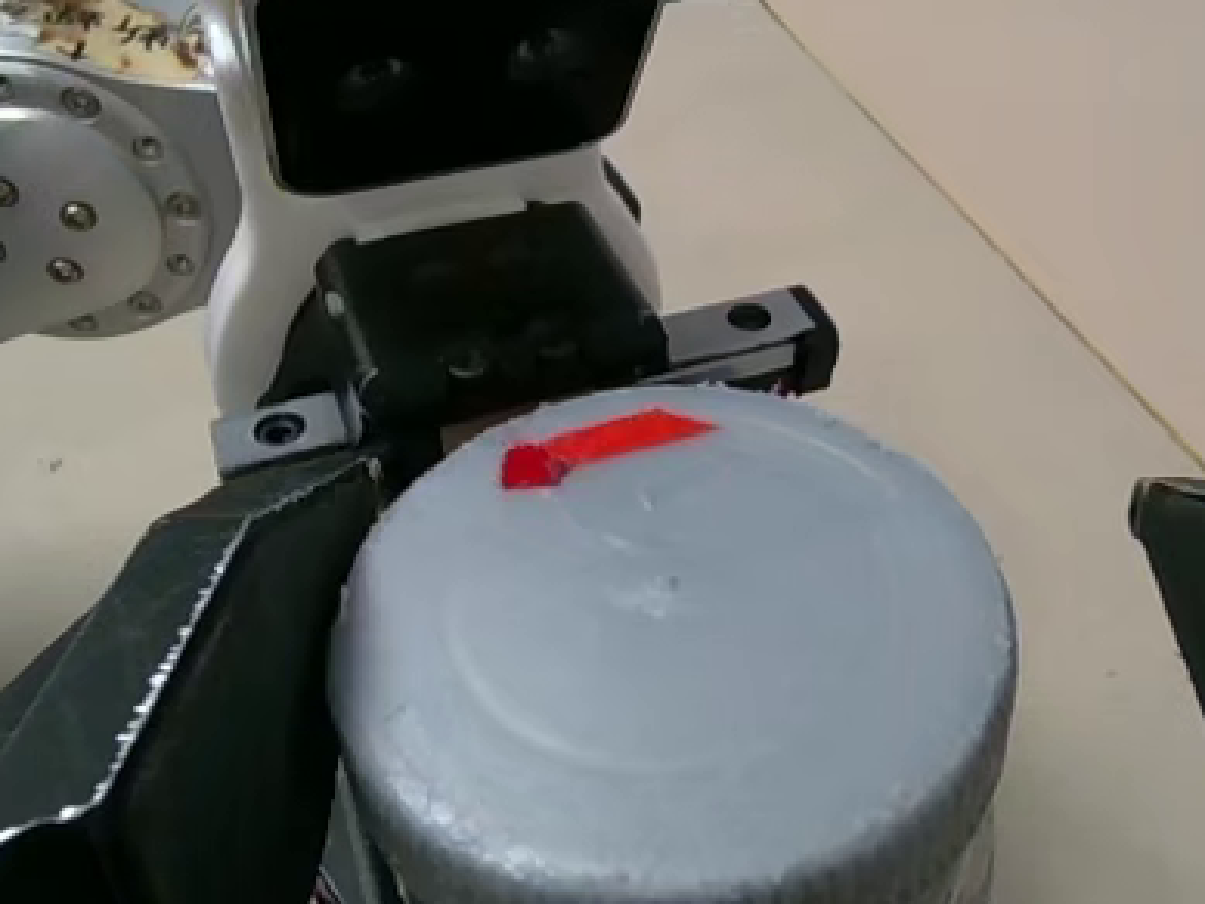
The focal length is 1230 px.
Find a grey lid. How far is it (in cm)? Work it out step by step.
Pixel: (670, 707)
Opposite edges: (336, 657), (1007, 708)
Apparent size = √((1007 − 336)² + (708 − 657)²) = 673 px
Physical size ≈ 4.4 cm
Depth = focal length × physical size / apparent size = 1230 × 4.4 / 673 = 8.0 cm
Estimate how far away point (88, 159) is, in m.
0.20
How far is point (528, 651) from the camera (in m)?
0.08
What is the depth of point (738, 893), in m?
0.07
